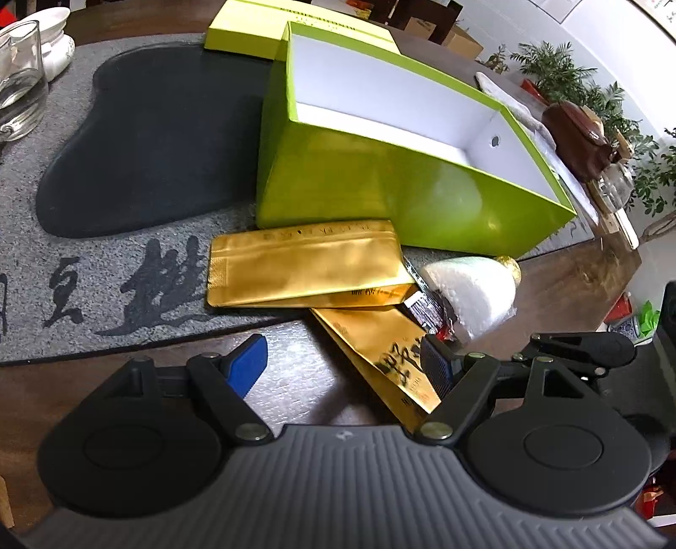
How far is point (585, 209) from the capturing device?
1.892 feet

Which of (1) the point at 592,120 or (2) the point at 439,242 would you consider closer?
(2) the point at 439,242

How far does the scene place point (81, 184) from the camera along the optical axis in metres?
0.170

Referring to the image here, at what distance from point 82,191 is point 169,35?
0.913 ft

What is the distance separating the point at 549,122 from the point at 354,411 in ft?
2.642

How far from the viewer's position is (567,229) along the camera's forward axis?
460 mm

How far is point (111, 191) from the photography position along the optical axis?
180 mm

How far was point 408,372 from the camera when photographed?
0.187 meters

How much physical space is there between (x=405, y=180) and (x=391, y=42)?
1.331 ft

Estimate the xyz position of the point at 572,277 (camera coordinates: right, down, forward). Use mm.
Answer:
(358, 18, 397)

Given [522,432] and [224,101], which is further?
[224,101]

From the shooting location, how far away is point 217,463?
1.90 inches

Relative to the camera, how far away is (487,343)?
0.848 ft

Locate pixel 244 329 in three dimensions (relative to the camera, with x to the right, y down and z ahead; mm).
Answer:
(-60, 39, 182)

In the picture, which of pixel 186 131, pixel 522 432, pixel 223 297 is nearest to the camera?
pixel 522 432

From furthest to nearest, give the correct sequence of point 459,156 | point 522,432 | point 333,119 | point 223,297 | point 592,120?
1. point 592,120
2. point 459,156
3. point 333,119
4. point 223,297
5. point 522,432

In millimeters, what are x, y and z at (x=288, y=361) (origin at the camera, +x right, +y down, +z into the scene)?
(-34, 59, 185)

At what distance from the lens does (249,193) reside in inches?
9.00

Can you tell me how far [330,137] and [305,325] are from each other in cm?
11.6

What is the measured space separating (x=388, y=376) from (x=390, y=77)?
0.291 metres

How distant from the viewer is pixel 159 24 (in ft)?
0.948

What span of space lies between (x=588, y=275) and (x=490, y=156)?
0.984 feet

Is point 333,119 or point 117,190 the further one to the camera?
point 333,119
